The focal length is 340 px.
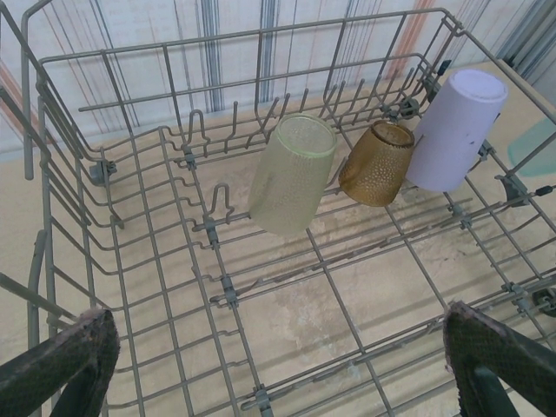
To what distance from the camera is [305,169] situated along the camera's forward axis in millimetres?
306

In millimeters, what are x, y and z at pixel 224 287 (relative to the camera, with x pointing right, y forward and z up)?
(-54, 365, -87)

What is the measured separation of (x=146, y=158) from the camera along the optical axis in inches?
18.84

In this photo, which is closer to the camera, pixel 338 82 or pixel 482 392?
pixel 482 392

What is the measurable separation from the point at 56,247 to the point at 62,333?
38.9 centimetres

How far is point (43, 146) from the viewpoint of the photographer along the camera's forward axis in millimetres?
245

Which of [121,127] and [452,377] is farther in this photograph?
[121,127]

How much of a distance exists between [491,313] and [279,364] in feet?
0.841

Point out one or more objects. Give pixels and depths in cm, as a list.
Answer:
- lavender cup [452,130]: 36.6 cm
- amber cup [375,166]: 36.5 cm
- yellow-green cup [291,182]: 31.8 cm

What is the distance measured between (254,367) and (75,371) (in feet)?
0.908

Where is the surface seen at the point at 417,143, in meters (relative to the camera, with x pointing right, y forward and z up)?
(0.174, 0.410, 0.076)

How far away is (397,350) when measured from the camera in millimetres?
370

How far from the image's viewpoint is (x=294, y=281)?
369 millimetres

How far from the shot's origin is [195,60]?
0.480 meters

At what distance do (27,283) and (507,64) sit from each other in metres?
0.926

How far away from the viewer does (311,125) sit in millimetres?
322

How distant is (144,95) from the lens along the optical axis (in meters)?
0.496
